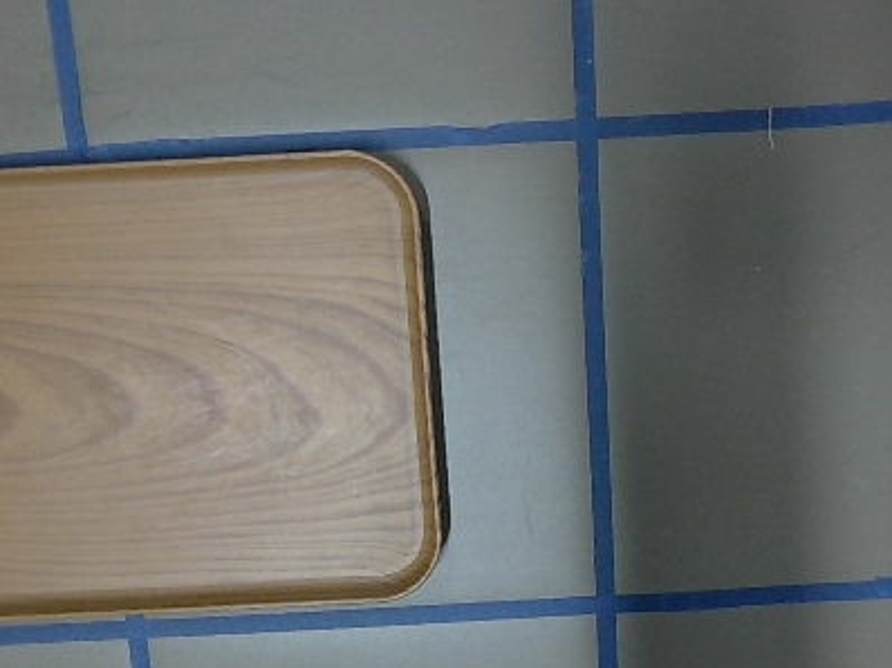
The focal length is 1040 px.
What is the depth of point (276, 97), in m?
0.492
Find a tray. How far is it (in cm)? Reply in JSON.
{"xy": [122, 386], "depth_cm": 51.3}
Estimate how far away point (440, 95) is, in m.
0.492
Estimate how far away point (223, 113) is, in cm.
49.3
